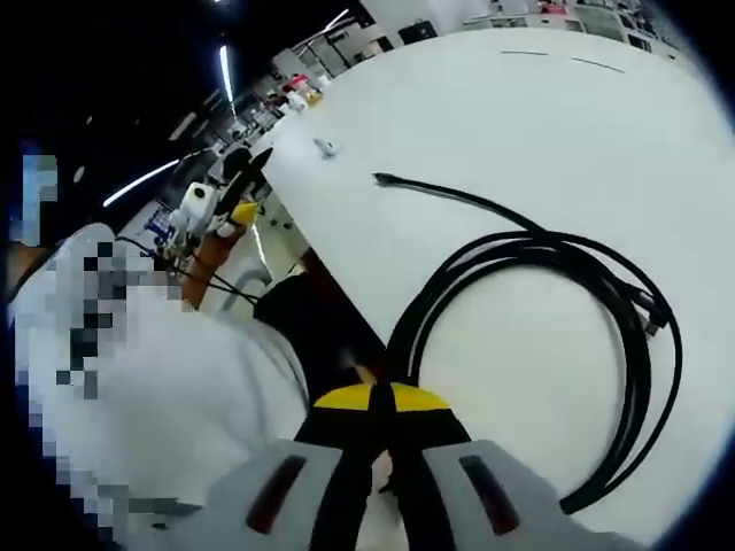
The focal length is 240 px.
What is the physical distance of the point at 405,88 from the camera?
373 millimetres

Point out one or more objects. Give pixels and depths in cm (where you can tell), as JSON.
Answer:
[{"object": "adapter", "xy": [326, 147], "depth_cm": 32.2}, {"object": "black Type-C cable", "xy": [620, 310]}, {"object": "table", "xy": [540, 138], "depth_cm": 15.3}]

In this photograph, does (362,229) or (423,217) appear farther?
(362,229)

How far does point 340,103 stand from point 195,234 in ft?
1.803

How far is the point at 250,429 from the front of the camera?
21.6 centimetres

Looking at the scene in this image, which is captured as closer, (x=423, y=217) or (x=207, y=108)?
(x=423, y=217)

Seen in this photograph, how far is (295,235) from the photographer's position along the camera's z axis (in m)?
1.906

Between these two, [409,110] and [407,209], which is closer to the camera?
[407,209]

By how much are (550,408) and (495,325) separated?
0.053m

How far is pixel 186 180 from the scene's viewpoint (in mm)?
4194

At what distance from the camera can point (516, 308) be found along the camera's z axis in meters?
0.112

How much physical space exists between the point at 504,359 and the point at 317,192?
0.932 feet

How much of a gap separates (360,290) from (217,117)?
6.748 metres

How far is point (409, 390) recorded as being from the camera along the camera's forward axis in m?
0.098

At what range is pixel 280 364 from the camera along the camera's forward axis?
1.000ft

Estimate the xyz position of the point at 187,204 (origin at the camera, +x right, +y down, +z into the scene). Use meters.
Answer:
(-0.305, -0.119, 0.277)

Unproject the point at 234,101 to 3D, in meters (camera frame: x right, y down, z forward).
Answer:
(-3.526, -4.313, 3.814)

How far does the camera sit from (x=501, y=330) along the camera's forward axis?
0.112 m
